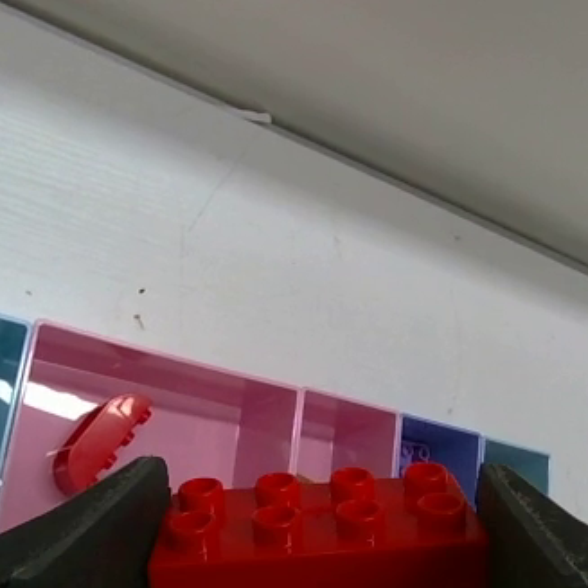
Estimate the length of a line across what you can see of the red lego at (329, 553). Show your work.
Physical span ≈ 6.2 cm
Endpoints: (149, 569), (486, 541)
Span in the image = √((486 - 149)² + (569 - 541)²) = 338 px
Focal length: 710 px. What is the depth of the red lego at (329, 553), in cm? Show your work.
Distance from the camera = focal length × physical span / span in the image = 710 × 6.2 / 338 = 13.0 cm
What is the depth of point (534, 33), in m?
0.435
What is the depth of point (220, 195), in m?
0.486
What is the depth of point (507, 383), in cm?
63.0
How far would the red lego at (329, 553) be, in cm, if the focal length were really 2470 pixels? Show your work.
Distance from the camera = focal length × physical span / span in the image = 2470 × 6.2 / 338 = 45.3 cm
